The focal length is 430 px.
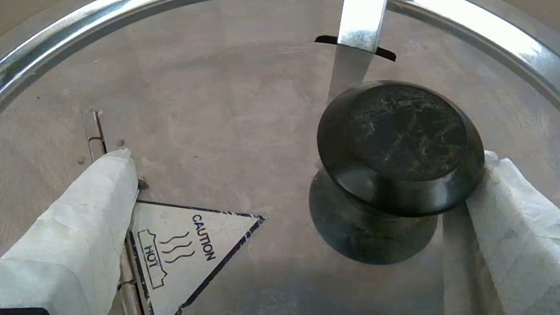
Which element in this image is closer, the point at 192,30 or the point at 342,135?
the point at 342,135

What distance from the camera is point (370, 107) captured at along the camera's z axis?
4.70 inches

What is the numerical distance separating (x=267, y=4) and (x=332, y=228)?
11.0cm

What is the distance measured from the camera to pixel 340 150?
0.375 ft

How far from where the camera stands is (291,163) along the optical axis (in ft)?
0.473

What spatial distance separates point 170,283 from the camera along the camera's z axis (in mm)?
120

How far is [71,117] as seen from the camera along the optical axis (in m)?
0.156

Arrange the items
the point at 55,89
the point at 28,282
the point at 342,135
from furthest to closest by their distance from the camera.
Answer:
1. the point at 55,89
2. the point at 342,135
3. the point at 28,282

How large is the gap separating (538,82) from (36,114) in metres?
0.189

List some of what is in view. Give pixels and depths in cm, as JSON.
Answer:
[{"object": "stainless lid", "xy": [234, 114], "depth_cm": 15.4}]

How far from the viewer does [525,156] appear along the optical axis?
15.2 centimetres

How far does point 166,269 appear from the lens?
0.122 m

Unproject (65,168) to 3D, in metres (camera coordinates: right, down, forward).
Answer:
(-0.074, 0.004, 0.143)

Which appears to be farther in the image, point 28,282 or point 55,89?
point 55,89

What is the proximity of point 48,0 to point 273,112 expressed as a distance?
0.388ft

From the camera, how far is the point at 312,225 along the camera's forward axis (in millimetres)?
132

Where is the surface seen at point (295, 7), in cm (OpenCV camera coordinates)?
(0.7, -6.5, 19.2)

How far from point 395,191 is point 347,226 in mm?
27
